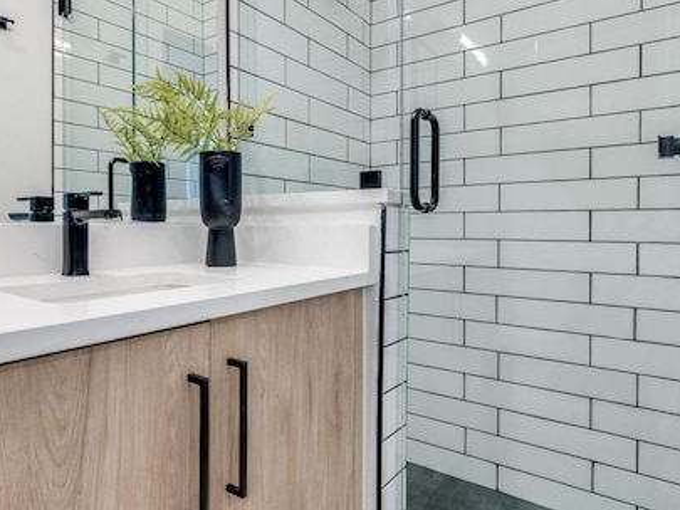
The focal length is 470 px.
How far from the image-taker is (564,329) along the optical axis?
1.78 m

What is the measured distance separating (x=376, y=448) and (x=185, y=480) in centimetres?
63

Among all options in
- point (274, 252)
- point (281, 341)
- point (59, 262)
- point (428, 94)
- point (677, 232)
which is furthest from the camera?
point (428, 94)

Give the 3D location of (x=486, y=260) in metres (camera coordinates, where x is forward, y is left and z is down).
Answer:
(1.90, -0.55, 0.02)

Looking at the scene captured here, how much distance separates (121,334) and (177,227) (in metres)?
0.78

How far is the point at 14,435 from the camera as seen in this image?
451 mm

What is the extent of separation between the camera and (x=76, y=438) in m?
0.50

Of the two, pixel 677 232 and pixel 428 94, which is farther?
pixel 428 94

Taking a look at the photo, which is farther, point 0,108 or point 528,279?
point 528,279

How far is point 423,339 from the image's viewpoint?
2.01 metres

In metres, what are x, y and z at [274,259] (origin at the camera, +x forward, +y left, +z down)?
(1.25, 0.18, 0.01)

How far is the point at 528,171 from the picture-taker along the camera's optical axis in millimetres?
1802

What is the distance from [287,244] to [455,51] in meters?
1.20

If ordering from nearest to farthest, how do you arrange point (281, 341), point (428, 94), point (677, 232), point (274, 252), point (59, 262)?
point (281, 341) < point (59, 262) < point (274, 252) < point (677, 232) < point (428, 94)

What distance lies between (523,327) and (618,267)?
1.22ft

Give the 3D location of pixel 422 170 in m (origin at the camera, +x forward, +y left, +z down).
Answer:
(1.95, -0.32, -0.35)

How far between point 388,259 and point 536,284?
864 mm

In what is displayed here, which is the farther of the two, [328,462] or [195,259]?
[195,259]

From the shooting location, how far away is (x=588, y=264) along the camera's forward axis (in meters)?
1.73

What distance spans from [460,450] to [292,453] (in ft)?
4.18

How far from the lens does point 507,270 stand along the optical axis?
1860mm

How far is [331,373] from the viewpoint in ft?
3.26

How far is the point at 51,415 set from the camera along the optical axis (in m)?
0.48
